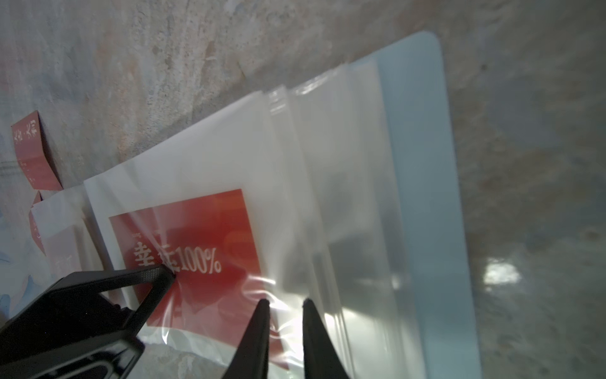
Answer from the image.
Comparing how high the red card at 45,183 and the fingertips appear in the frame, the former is higher.
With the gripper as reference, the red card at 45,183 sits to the left.
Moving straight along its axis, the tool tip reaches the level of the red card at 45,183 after 0.207 m.
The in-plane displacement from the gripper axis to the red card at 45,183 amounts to 0.349 m to the left and 0.039 m down.
